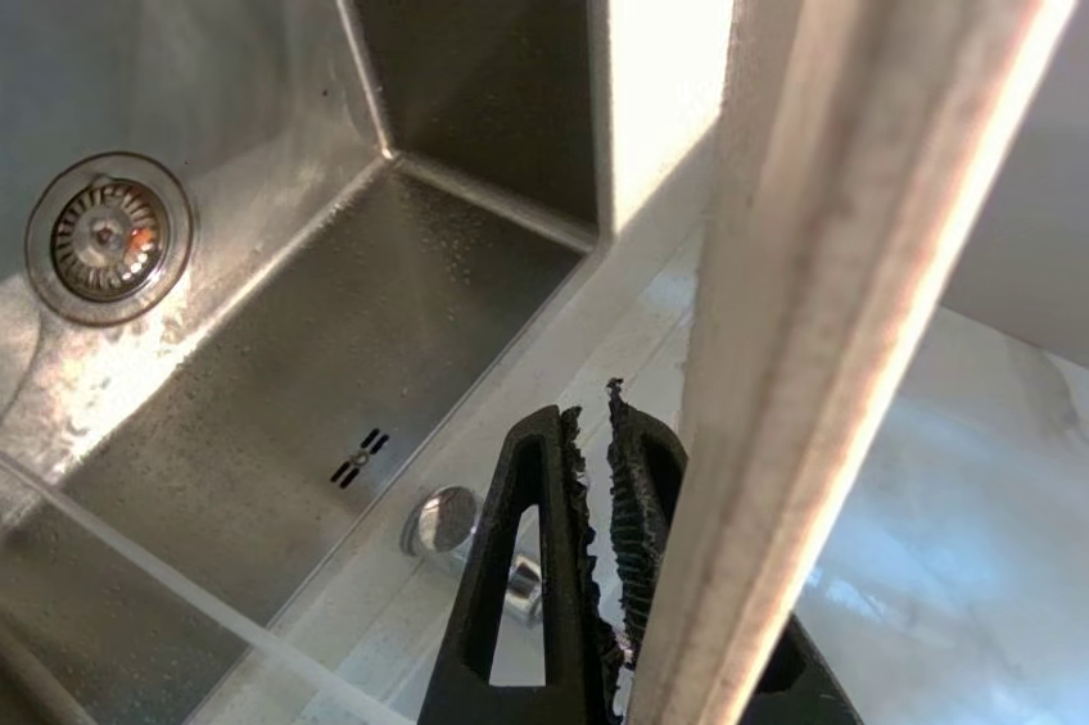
**What's the drain seen at (111, 222)'s width, in cm? Round it.**
11 cm

**What distance is the drain seen at (111, 222) from the camera at, in cm? Round it.**
53 cm

